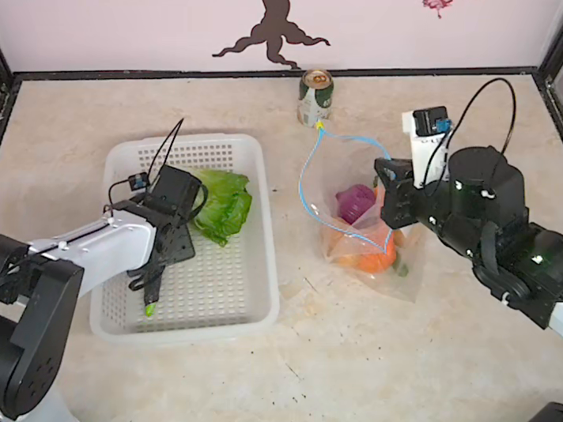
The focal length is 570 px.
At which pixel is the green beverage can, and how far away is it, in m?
(320, 80), 1.075 m
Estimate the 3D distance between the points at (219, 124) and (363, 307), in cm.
45.4
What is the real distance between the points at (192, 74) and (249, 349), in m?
0.610
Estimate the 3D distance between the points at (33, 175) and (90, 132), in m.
0.135
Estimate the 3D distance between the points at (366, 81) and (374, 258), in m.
0.471
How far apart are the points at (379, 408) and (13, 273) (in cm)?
56.7
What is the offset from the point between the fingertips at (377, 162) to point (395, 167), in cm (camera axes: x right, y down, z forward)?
0.9, 0.3, -6.4
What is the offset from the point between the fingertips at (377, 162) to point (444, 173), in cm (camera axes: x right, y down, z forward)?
6.2, 0.8, -8.6
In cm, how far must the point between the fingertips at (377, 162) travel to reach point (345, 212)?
17.6
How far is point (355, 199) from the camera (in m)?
0.923
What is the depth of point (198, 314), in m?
0.907
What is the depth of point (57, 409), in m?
0.595
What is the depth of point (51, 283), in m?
0.484
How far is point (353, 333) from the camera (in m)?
0.890
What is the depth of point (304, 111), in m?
1.109
